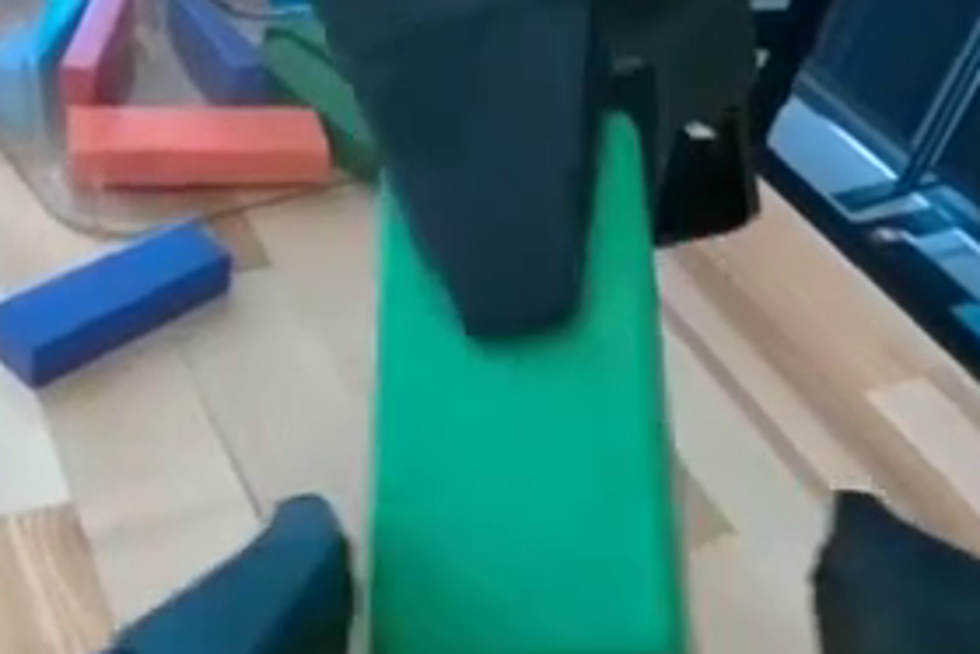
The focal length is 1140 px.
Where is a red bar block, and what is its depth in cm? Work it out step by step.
Location: (141, 145)
Edge pixels: (71, 146), (327, 146)
Apparent span = 327 - 71 = 256 px
Real span: about 8.9 cm
Depth = focal length * real span / apparent span = 1140 * 8.9 / 256 = 39.6 cm
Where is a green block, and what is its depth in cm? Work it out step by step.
Location: (523, 599)
Edge pixels: (377, 422), (663, 397)
Apparent span = sqrt((663 - 377)^2 + (422 - 397)^2) = 287 px
Real span: about 2.9 cm
Depth = focal length * real span / apparent span = 1140 * 2.9 / 287 = 11.5 cm
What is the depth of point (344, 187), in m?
0.427
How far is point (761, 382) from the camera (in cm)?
39.5
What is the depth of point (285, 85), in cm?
43.9
